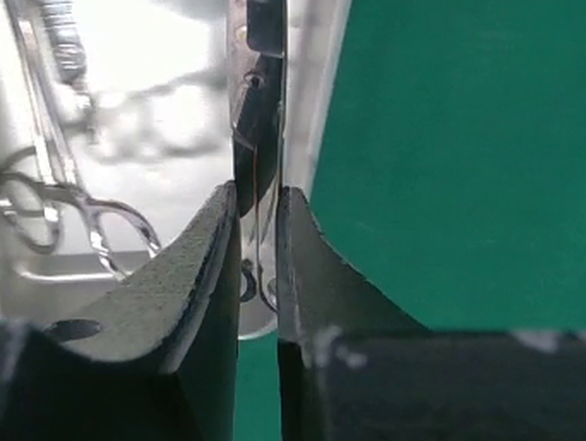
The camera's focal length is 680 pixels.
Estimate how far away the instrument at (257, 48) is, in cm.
12.7
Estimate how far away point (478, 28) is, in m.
0.201
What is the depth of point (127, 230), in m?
0.221
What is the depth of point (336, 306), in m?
0.082
